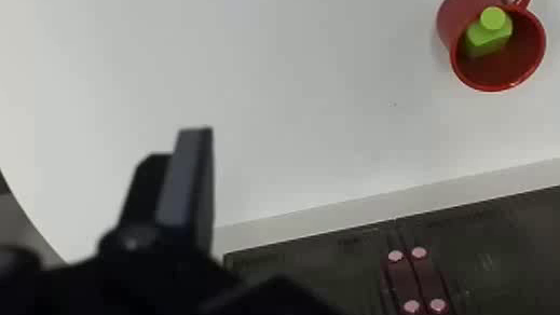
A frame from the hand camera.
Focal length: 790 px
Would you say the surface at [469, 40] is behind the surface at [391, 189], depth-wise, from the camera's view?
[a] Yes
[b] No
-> [b] No
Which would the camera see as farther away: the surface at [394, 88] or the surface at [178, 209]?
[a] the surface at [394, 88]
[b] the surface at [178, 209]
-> [a] the surface at [394, 88]
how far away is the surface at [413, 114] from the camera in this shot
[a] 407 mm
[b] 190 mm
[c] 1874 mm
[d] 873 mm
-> [d] 873 mm
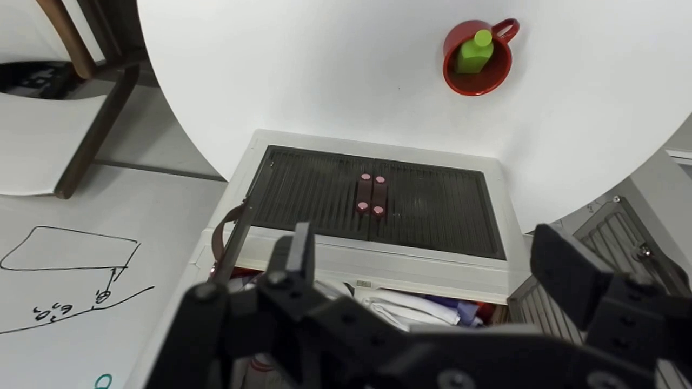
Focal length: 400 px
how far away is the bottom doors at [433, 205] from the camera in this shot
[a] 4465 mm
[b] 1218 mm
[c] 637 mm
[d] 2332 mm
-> [c] 637 mm
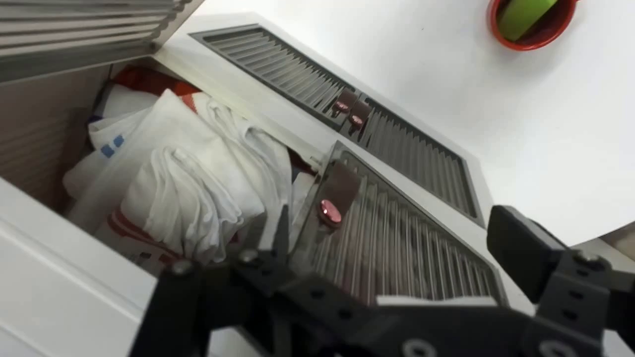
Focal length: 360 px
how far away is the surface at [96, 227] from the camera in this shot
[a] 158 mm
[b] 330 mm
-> [b] 330 mm
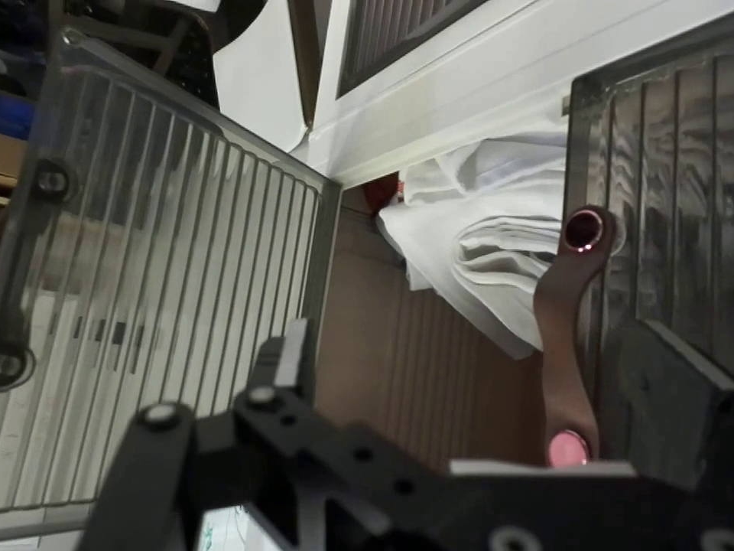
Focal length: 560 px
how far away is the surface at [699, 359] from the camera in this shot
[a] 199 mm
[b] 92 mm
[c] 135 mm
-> [c] 135 mm
